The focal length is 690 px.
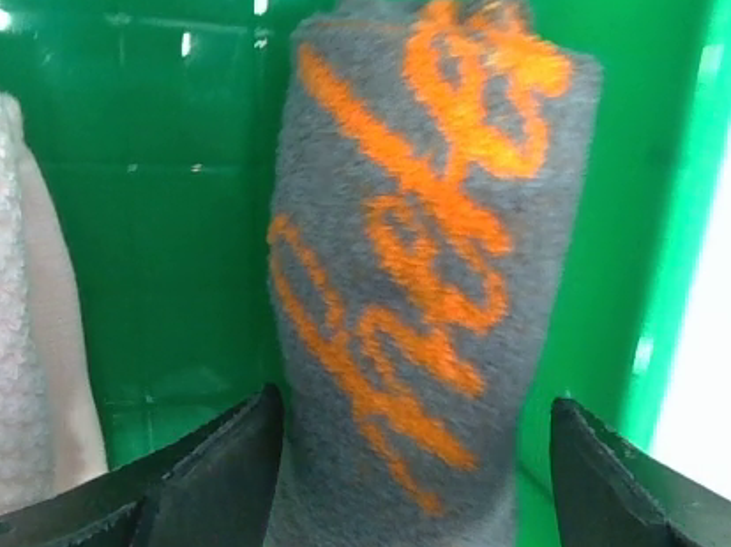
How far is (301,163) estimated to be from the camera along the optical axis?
0.12 m

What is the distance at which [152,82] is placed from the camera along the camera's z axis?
0.14m

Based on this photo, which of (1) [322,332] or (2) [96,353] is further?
(2) [96,353]

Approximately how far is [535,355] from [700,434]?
0.15 metres

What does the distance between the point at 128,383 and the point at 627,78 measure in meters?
0.12

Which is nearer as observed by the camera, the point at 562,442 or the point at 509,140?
the point at 509,140

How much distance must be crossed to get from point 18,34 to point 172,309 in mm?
59

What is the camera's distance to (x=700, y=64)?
0.11 m

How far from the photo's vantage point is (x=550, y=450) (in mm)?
146

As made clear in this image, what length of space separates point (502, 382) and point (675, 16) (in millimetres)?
71

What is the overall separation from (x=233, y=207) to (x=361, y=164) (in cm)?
5.2

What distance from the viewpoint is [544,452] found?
0.492 ft

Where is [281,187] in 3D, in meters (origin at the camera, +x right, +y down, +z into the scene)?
(-0.014, -0.014, 0.122)

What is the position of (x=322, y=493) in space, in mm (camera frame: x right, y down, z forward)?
(-8, 42, 130)

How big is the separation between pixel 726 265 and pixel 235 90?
0.521ft

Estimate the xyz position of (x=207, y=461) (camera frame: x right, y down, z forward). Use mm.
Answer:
(-24, 28, 105)

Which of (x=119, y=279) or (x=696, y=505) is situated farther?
(x=119, y=279)

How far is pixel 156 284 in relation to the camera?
0.15m

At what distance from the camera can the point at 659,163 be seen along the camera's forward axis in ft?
0.40

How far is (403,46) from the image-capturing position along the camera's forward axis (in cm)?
10.5

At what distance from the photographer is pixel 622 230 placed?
13.0 centimetres

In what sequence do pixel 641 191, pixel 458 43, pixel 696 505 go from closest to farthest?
pixel 696 505 < pixel 458 43 < pixel 641 191

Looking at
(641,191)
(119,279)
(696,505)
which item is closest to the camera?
(696,505)
